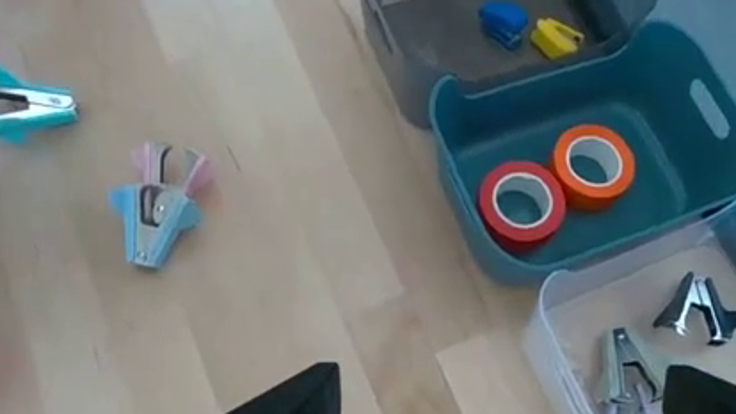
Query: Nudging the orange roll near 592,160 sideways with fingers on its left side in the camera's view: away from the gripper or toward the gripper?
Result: Away from the gripper
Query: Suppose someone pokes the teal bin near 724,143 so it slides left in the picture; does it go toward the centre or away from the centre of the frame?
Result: Toward the centre
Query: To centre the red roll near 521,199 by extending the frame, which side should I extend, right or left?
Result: Right
